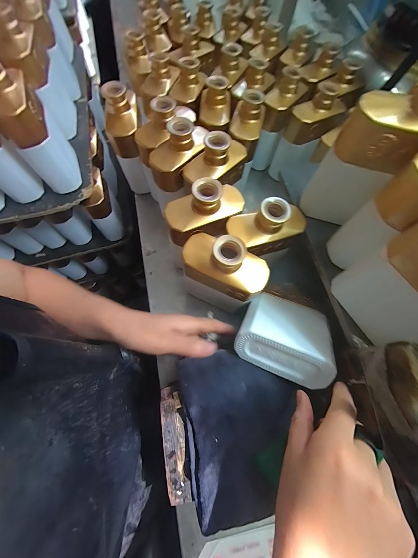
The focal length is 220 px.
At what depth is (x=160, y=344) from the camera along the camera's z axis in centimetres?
23.5

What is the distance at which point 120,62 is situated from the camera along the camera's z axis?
1.809 feet

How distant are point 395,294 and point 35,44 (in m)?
0.62

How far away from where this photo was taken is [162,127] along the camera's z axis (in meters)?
0.34

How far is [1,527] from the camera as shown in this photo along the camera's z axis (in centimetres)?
13.5

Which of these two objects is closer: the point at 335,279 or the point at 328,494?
the point at 328,494

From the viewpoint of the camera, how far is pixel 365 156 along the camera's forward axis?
22.4 centimetres

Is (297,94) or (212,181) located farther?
(297,94)

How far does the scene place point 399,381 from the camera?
0.19 m

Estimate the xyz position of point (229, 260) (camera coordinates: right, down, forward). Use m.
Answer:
(0.023, -0.020, 0.243)

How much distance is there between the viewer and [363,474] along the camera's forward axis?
0.471 ft

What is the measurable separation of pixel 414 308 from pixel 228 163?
286mm

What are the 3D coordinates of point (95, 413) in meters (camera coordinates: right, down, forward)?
(-0.110, 0.130, 0.210)

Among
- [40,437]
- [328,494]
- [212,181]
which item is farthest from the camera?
[212,181]

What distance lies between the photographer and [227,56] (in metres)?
0.38

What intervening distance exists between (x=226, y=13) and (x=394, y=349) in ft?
2.12

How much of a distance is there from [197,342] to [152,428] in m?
0.21

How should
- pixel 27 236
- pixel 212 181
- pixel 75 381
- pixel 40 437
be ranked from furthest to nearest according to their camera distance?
pixel 27 236 > pixel 212 181 > pixel 75 381 > pixel 40 437

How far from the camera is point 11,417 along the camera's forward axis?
0.516 feet

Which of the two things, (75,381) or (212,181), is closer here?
(75,381)

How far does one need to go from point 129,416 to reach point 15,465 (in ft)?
0.34

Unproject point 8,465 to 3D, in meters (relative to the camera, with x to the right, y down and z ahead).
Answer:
(-0.137, 0.128, 0.148)

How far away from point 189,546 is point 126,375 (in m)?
0.23
